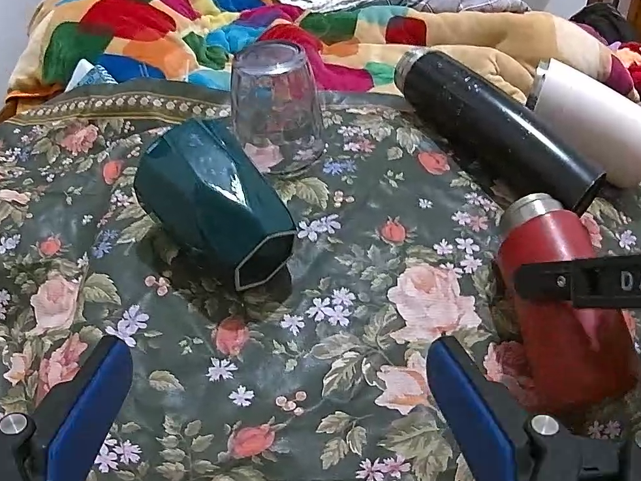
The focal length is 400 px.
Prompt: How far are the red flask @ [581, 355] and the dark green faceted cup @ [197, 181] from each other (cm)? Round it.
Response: 21 centimetres

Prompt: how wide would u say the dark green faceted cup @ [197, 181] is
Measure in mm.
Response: 60 millimetres

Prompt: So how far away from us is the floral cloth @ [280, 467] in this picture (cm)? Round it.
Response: 16 centimetres

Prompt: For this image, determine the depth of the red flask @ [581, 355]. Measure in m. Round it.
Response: 0.14 metres

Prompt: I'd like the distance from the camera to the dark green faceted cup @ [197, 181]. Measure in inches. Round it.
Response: 8 inches

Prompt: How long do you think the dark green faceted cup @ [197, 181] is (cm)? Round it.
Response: 10 centimetres

